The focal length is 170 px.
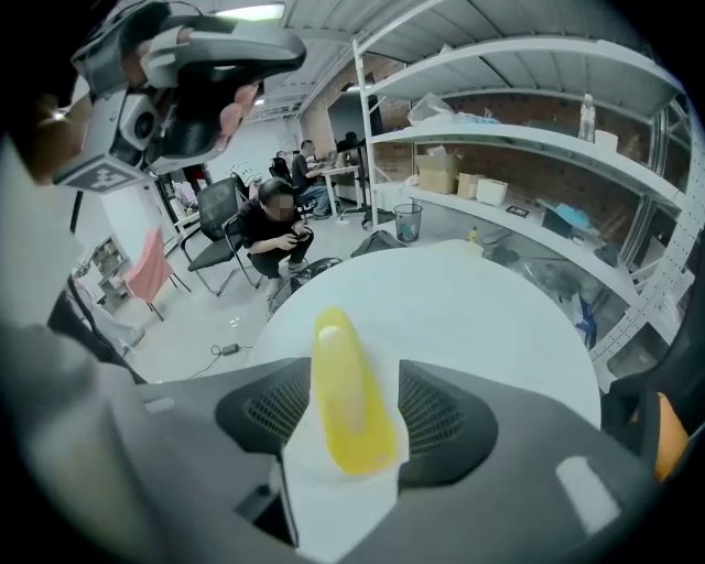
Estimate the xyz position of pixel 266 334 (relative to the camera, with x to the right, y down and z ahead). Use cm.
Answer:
(-12.6, 7.9, 21.1)

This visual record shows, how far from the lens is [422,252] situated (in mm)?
311

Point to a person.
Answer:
[274, 226]

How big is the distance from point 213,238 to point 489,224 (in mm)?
2584

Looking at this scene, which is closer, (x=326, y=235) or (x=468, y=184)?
(x=468, y=184)

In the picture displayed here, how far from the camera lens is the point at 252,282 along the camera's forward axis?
53.37 inches

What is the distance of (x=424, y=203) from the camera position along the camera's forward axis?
5.505 ft

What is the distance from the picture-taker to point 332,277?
293mm

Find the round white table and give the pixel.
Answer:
(463, 314)

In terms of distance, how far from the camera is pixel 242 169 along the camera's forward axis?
1857mm

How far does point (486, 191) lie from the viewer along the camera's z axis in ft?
2.276

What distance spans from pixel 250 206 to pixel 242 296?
83.9cm

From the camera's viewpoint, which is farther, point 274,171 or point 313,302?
point 274,171

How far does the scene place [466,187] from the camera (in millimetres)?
791

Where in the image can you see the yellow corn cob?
(349, 397)

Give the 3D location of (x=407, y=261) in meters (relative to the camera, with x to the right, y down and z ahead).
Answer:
(0.096, -0.032, 0.300)

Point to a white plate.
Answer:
(329,495)

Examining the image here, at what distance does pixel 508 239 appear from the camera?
1.003m

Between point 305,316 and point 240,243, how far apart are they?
53.45 inches

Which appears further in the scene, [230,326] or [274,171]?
[274,171]

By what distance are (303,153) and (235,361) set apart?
2.643 meters
